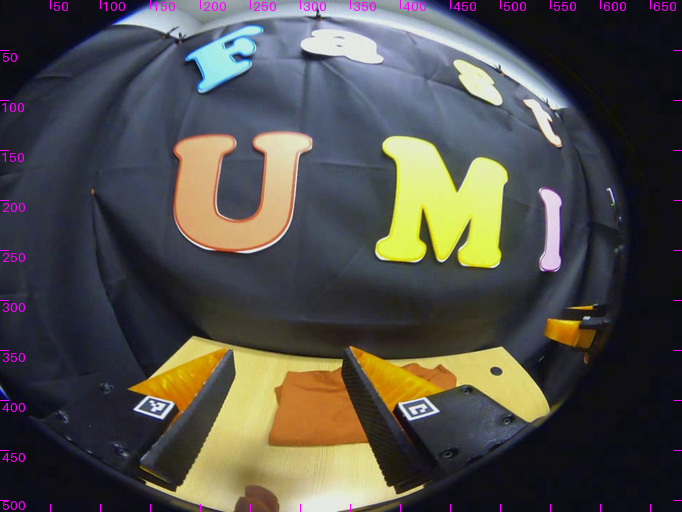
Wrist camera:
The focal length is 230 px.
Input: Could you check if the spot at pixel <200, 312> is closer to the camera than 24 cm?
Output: no
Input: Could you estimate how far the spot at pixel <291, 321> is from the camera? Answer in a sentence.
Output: The depth is 53.4 cm.
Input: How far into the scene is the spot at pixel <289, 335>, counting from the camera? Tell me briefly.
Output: Somewhere near 55.1 cm.
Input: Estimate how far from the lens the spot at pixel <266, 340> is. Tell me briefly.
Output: Roughly 55.8 cm from the viewpoint.
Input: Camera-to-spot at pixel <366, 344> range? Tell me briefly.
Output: Somewhere near 58.1 cm.
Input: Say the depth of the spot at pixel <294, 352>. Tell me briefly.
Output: About 57.7 cm.
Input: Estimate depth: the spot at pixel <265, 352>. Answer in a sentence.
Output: I'd say 57.6 cm.
